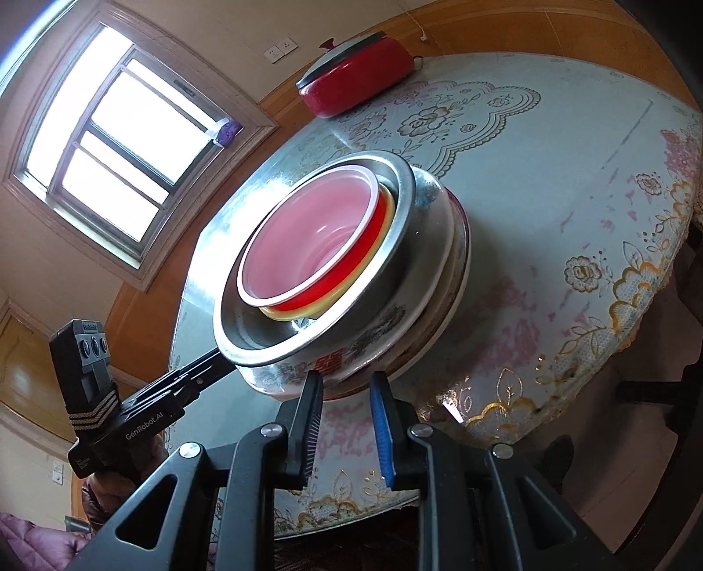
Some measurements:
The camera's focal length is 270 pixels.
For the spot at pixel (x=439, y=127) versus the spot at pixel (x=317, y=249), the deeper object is the spot at pixel (x=439, y=127).
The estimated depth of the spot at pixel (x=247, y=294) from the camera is 16.2cm.
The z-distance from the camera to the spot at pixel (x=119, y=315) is 158.7cm.
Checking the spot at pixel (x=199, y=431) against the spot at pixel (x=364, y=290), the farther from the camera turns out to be the spot at pixel (x=199, y=431).
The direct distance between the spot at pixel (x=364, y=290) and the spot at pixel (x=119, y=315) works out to 232.6cm.
